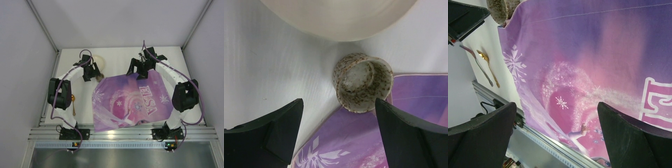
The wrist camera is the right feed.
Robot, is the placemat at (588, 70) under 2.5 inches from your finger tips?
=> no
